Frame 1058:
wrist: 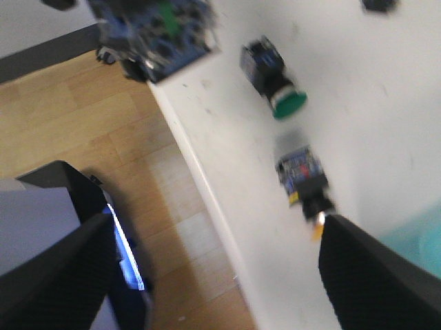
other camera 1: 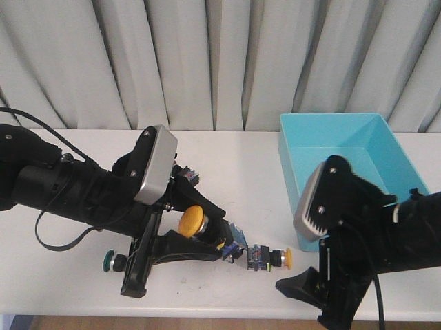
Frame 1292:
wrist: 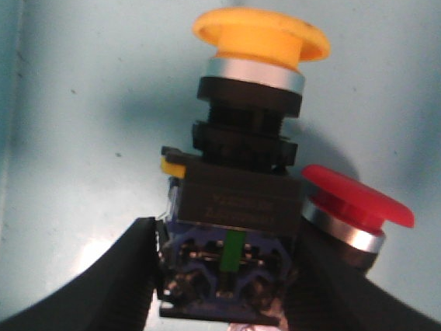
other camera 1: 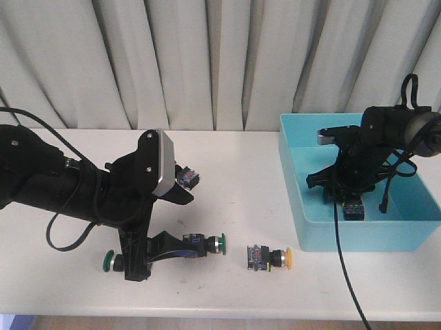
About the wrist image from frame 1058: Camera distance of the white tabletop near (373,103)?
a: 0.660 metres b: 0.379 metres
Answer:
b
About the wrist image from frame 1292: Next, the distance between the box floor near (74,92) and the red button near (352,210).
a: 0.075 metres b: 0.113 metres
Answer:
b
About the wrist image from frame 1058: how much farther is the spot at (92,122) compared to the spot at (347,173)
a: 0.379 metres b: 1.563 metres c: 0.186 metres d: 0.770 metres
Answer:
d
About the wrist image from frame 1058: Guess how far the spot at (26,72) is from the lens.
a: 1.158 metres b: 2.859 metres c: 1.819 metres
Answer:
a
